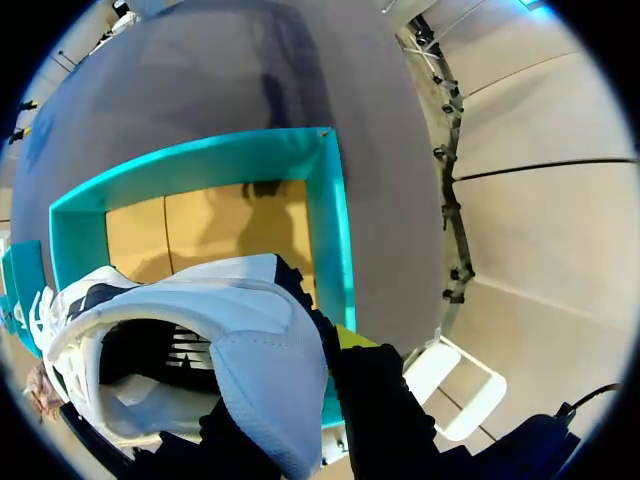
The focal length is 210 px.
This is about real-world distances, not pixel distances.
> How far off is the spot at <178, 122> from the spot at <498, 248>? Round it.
The distance is about 56 inches.
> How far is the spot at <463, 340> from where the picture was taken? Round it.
42 inches from the camera.
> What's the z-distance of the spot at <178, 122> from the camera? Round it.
About 9 inches.
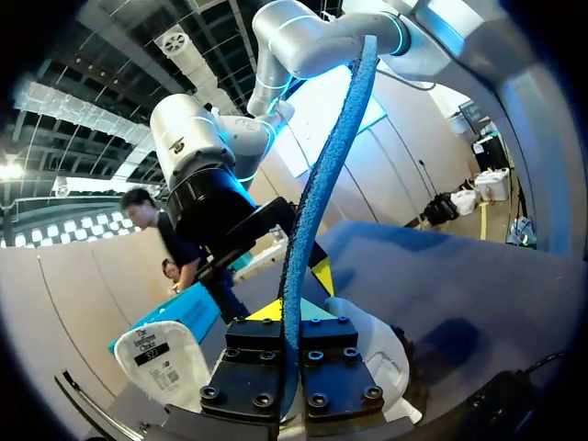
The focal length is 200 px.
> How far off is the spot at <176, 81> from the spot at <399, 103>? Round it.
The distance is about 191 inches.
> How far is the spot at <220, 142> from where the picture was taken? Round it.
8 inches from the camera.
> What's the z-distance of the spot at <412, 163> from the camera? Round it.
About 75 inches.
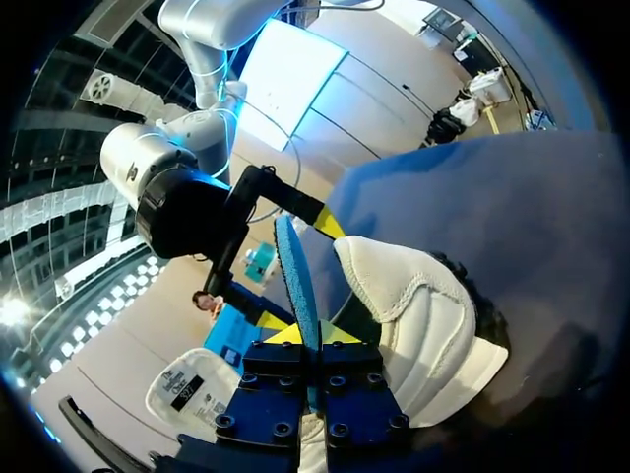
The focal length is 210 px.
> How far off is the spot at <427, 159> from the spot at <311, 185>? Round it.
The distance is about 74 inches.
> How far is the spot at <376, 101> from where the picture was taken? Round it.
68 inches from the camera.
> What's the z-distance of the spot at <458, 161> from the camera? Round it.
About 9 inches.
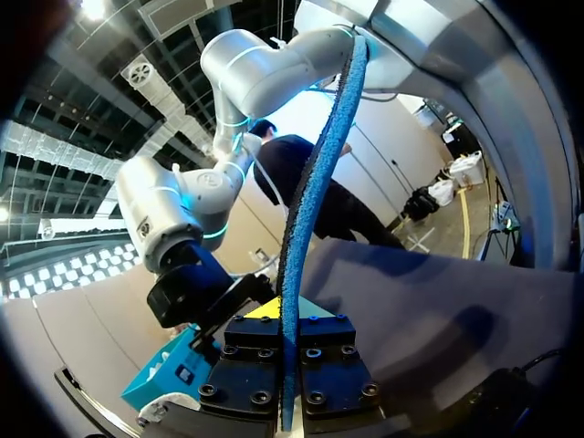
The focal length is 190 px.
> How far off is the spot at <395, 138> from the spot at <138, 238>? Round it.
The distance is about 102 inches.
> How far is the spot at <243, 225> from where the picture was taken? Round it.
88 inches from the camera.
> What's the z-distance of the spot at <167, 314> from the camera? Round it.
About 5 inches.
